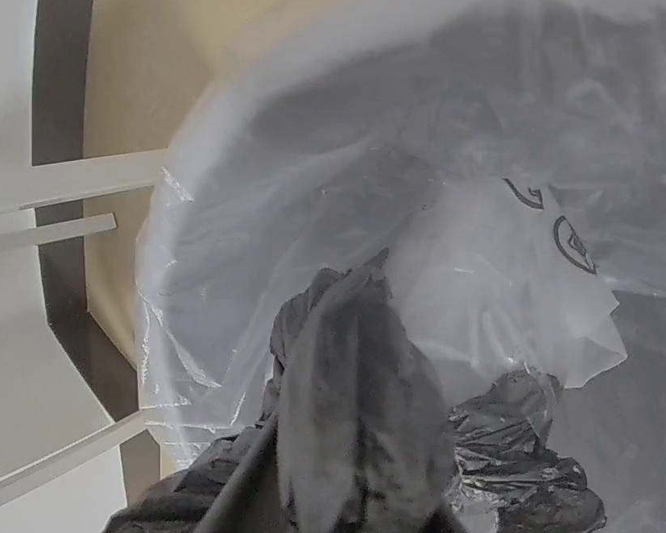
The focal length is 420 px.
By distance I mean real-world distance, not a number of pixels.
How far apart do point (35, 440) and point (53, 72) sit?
0.586 metres

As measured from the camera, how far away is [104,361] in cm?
75.5

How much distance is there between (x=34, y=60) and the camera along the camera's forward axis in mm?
505

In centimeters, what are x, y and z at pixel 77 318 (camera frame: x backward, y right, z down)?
(-82.2, -54.2, 12.9)

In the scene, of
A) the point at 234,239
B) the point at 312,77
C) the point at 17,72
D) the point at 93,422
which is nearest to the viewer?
the point at 312,77

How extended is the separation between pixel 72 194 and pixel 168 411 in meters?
0.210

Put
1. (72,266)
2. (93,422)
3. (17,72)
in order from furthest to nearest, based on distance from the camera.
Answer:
(72,266) > (93,422) > (17,72)

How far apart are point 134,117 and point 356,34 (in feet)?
1.893

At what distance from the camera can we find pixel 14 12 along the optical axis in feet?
1.449

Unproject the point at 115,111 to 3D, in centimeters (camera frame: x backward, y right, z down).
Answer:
(-55.7, -33.2, -22.4)

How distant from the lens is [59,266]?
0.737 m

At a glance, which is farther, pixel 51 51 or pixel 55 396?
pixel 55 396

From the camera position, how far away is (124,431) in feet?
2.038

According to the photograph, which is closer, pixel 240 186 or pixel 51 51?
pixel 240 186

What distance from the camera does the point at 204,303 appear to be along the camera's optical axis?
134mm

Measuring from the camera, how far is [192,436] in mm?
153

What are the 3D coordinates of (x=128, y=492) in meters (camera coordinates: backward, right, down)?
(-0.854, -0.449, 0.524)

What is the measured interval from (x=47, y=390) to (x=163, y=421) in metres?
0.688

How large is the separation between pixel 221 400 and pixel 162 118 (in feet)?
1.466

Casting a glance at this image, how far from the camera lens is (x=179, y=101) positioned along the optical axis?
18.12 inches

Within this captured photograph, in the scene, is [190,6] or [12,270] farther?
[12,270]

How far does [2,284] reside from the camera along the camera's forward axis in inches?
25.65

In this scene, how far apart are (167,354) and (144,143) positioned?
48.0 centimetres
